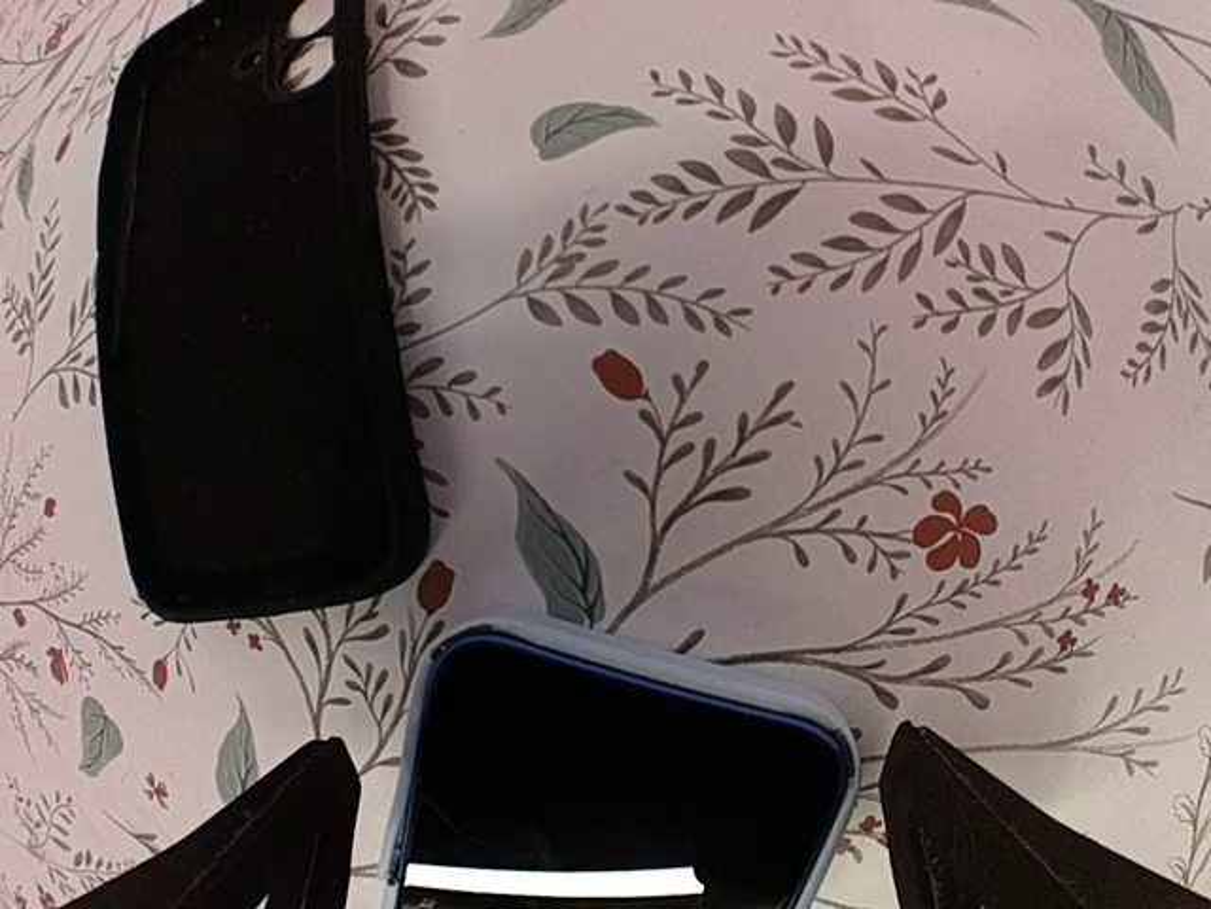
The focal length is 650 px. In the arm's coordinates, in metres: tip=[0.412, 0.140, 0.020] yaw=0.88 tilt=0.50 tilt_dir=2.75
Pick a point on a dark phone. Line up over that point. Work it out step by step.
Dark phone: pixel (561, 762)
Where the gripper would land: (624, 760)
Error right in the image ≈ -0.012 m
Error up in the image ≈ -0.002 m
Image right, in the arm's axes = (cos(yaw), sin(yaw)) = (cos(0.88), sin(0.88)) = (0.637, 0.771)
Image up, in the arm's axes = (-sin(yaw), cos(yaw)) = (-0.771, 0.637)
Move = error right × image right + error up × image up = -0.012 × (0.637, 0.771) + (-0.002) × (-0.771, 0.637) = (-0.006, -0.011) m
New position = tip + move = (0.412, 0.140) + (-0.006, -0.011) = (0.406, 0.129) m
Distance to move = √((-0.006)² + (-0.011)²) = 0.013 m
Already lined up (within 0.02 m)? 0.013 < 0.02, so yes
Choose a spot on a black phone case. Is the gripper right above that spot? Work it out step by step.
Black phone case: pixel (271, 487)
Where the gripper would land: (624, 760)
Error right in the image ≈ -0.068 m
Error up in the image ≈ 0.048 m
Image right, in the arm's axes = (cos(yaw), sin(yaw)) = (cos(0.88), sin(0.88)) = (0.637, 0.771)
Image up, in the arm's axes = (-sin(yaw), cos(yaw)) = (-0.771, 0.637)
Move = error right × image right + error up × image up = -0.068 × (0.637, 0.771) + 0.048 × (-0.771, 0.637) = (-0.080, -0.022) m
New position = tip + move = (0.412, 0.140) + (-0.080, -0.022) = (0.332, 0.118) m
Distance to move = √((-0.080)² + (-0.022)²) = 0.083 m
Lined up (within 0.02 m)? 0.083 ≥ 0.02, so no
